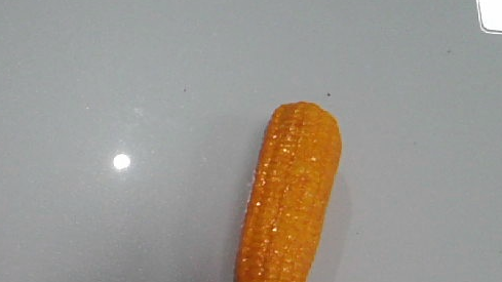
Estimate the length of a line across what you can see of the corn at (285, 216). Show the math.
Actual size ~ 4.0 cm
Edge pixels: (248, 207), (322, 225)
Size in pixels = sqrt((322 - 248)**2 + (225 - 207)**2) = 76 px
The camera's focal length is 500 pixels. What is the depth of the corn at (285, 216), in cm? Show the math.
Distance = focal length * actual size / size in pixels = 500 * 4.0 / 76 = 26.3 cm
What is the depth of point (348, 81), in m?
0.352
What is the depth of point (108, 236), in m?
0.311
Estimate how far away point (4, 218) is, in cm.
32.0
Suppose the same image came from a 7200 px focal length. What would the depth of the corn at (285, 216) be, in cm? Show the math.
Distance = focal length * actual size / size in pixels = 7200 * 4.0 / 76 = 378.9 cm
